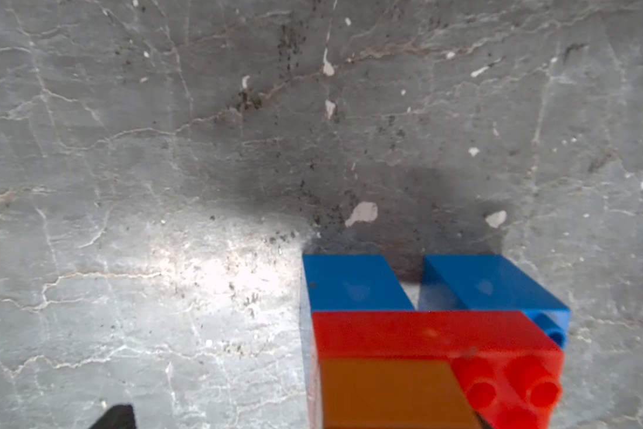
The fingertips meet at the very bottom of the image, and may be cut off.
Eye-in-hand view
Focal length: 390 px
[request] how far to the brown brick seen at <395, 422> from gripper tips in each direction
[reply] right 19 mm, up 16 mm and back 11 mm
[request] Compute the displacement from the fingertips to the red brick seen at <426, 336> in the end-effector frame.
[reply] right 33 mm, up 11 mm and forward 16 mm
